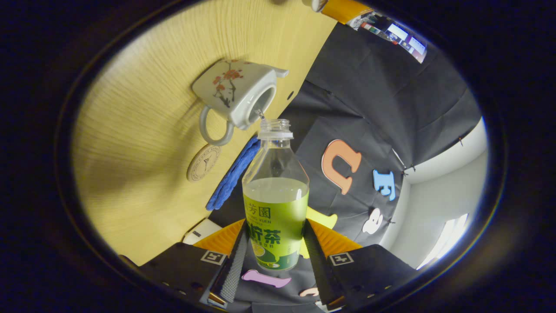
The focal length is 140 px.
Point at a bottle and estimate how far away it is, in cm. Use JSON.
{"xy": [275, 183], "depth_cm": 10.5}
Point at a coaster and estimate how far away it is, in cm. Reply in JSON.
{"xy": [203, 161], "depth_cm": 24.6}
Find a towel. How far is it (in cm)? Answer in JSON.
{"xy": [226, 185], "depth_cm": 47.6}
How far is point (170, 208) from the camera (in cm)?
21.0
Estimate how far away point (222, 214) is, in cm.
58.9
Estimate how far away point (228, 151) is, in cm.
38.5
